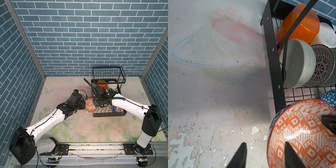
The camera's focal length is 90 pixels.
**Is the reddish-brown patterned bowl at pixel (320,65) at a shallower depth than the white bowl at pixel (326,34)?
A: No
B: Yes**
B

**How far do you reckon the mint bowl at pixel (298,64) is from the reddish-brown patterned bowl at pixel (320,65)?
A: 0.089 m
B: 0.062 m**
A

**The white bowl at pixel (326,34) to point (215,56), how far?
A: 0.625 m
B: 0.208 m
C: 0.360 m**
C

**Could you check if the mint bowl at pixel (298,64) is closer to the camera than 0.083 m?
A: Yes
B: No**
B

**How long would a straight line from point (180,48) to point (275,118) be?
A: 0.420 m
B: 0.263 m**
B

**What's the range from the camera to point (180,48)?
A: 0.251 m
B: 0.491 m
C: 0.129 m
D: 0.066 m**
A

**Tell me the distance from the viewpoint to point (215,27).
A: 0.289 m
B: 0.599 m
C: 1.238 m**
A

